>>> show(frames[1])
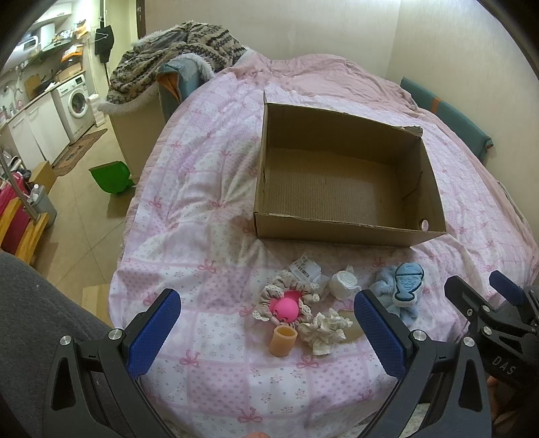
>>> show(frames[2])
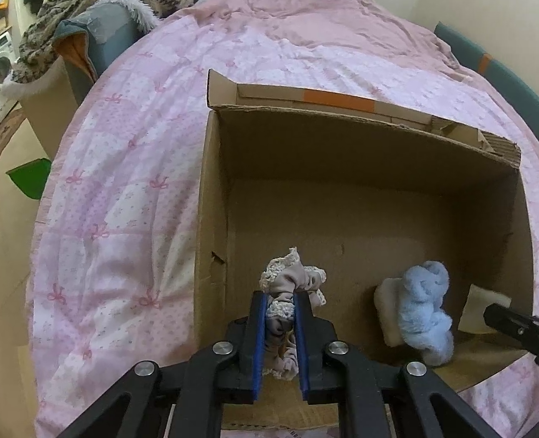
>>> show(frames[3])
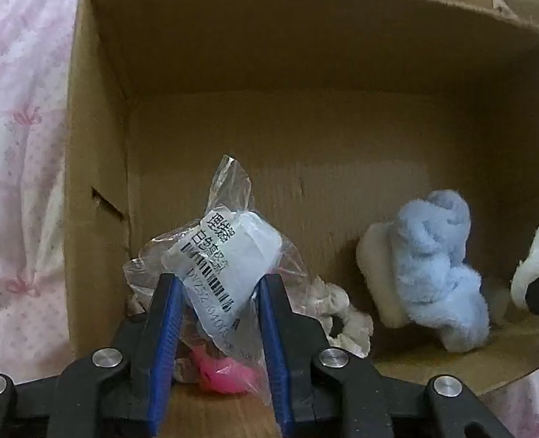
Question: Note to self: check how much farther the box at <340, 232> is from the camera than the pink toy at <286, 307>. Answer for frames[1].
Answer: Around 4.6 centimetres

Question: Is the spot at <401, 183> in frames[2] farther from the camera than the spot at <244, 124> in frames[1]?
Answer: No

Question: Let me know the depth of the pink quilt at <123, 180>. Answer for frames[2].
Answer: Around 26.4 centimetres

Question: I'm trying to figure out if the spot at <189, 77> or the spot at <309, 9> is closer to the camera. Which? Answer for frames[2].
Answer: The spot at <189, 77>

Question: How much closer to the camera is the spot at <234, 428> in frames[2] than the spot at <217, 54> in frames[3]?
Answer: 9.1 centimetres

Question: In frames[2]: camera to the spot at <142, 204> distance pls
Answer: Around 25.5 centimetres

